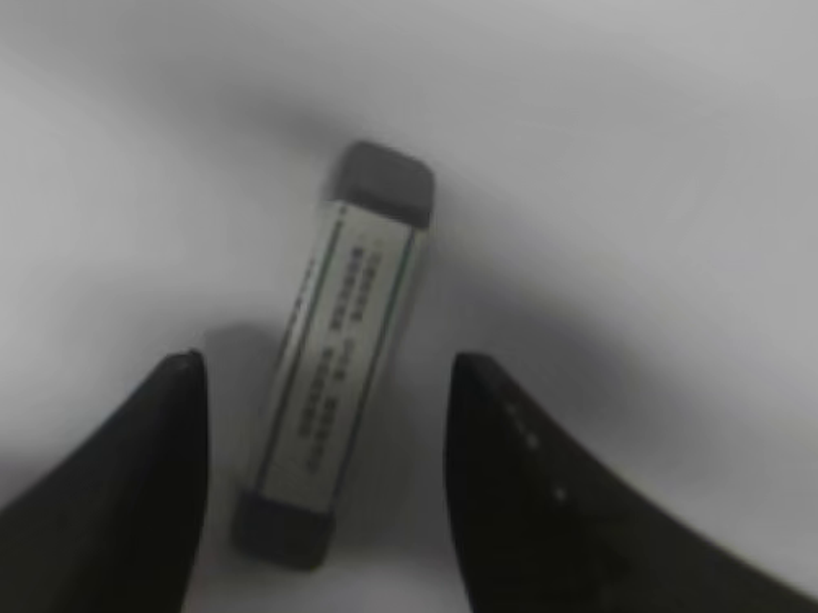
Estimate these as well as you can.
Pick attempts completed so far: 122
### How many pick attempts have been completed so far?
So far, 122 pick attempts have been completed.

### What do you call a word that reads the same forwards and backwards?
A palindrome

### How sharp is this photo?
The photo is soft and blurry, so the small print can't be read clearly.

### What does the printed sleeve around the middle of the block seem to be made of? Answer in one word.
Paper

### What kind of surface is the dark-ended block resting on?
A plain, pale surface

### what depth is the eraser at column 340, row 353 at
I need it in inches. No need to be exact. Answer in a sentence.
That's 5 inches.

